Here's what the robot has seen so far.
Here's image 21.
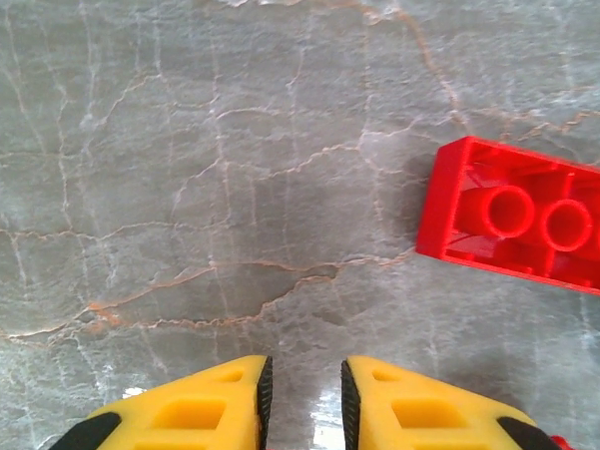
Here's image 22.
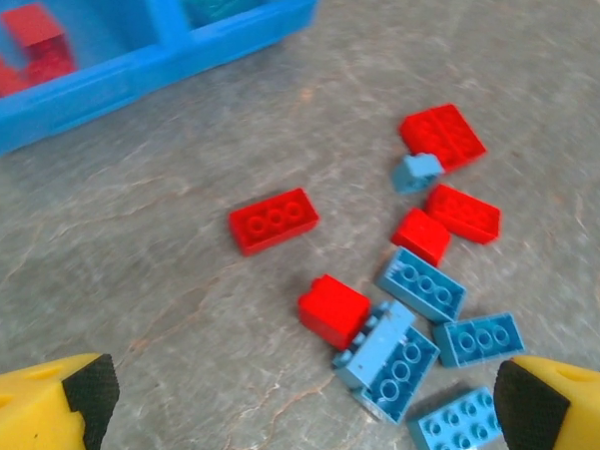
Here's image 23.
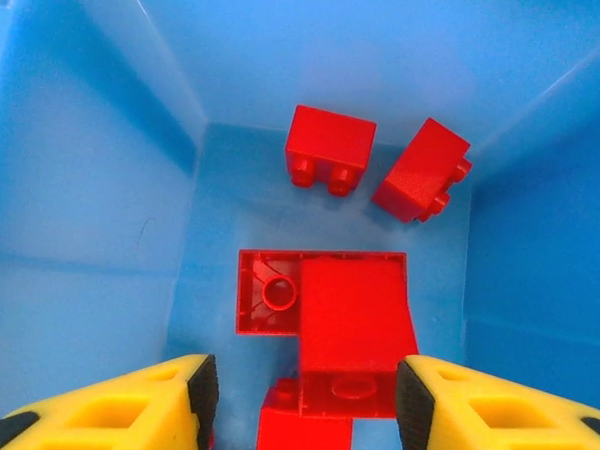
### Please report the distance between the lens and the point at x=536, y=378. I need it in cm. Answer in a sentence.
The depth is 11.6 centimetres.

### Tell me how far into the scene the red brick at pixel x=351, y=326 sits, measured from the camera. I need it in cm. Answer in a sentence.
That's 11.2 centimetres.

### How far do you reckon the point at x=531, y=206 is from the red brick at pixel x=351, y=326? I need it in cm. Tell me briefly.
Straight line: 7.3 centimetres.

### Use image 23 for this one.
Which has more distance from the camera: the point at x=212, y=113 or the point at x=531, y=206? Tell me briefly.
Probably the point at x=212, y=113.

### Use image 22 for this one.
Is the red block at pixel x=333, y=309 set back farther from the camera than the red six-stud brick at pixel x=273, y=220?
no

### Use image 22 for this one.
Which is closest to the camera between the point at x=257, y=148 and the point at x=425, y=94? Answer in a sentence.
The closer one is the point at x=257, y=148.

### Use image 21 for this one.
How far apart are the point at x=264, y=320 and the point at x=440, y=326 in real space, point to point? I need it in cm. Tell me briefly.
5.4 centimetres

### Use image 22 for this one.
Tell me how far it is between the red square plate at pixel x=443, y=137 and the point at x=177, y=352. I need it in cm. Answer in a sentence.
They're about 30.3 centimetres apart.

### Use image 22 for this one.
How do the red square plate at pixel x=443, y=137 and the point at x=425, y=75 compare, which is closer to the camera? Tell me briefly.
Closer: the red square plate at pixel x=443, y=137

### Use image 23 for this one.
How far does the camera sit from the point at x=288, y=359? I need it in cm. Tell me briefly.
16.2 centimetres, roughly.

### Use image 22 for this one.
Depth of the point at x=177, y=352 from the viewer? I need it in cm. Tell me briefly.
About 26.6 centimetres from the camera.

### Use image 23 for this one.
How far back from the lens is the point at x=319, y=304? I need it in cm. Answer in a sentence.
The camera is 11.8 centimetres from the point at x=319, y=304.

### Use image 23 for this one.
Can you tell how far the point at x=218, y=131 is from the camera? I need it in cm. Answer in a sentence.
I'd say 17.4 centimetres.

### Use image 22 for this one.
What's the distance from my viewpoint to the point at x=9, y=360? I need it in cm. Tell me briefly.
24.2 centimetres, roughly.

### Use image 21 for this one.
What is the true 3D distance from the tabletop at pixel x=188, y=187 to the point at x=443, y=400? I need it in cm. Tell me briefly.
Roughly 8.5 centimetres.

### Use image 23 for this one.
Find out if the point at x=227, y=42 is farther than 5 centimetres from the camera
yes

